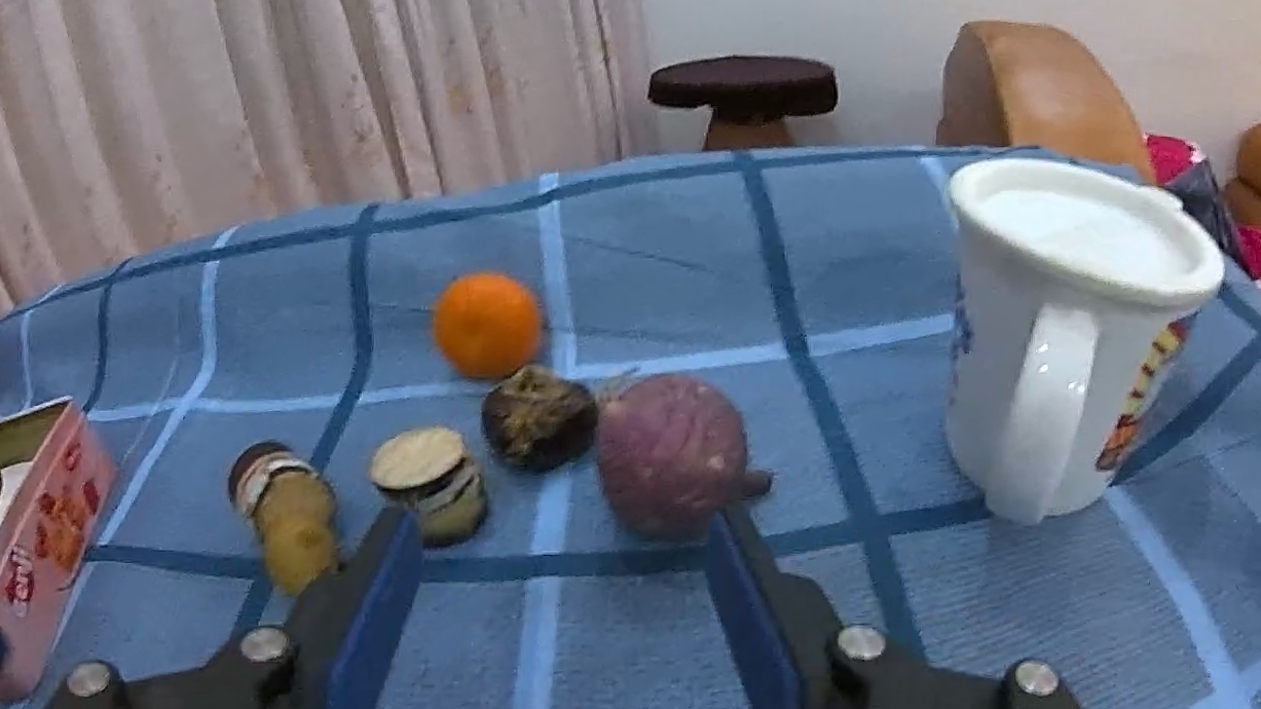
Query: Taking the white mug at column 1081, row 269 as the reference, is the small orange at column 487, row 321 farther or closer from the camera's point of view? Return JSON.
Result: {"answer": "farther"}
Query: Direction in the image for moving the dark fruit at column 539, row 418 to the white mug at column 1081, row 269? Answer up or down. Return JSON.
Result: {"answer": "up"}
Query: In image coordinates, is the small orange at column 487, row 321 located right or left of the white mug at column 1081, row 269? Return JSON.
Result: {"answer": "left"}
